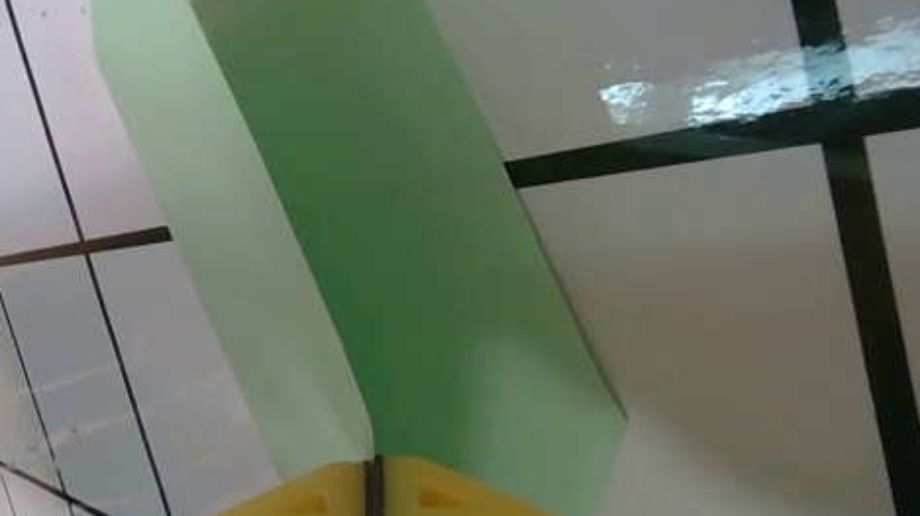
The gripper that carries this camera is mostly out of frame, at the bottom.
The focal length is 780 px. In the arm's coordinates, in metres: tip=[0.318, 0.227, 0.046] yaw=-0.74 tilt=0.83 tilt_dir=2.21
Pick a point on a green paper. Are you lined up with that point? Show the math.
Green paper: pixel (479, 377)
Going straight down, the gripper lands at: (539, 398)
Gap right in the picture: about -0.011 m
Gap up in the picture: about -0.002 m
Picture right, in the arm's axes = (cos(yaw), sin(yaw)) = (cos(-0.74), sin(-0.74)) = (0.738, -0.674)
Picture up, in the arm's axes = (-sin(yaw), cos(yaw)) = (0.674, 0.738)
Move = gap right * picture right + gap up * picture up = -0.011 * (0.738, -0.674) + (-0.002) * (0.674, 0.738) = (-0.009, 0.006) m
New position = tip + move = (0.318, 0.227) + (-0.009, 0.006) = (0.309, 0.233) m
Distance to move = sqrt((-0.009)^2 + 0.006^2) = 0.011 m
Lined up (within 0.02 m)? 0.011 < 0.02, so yes
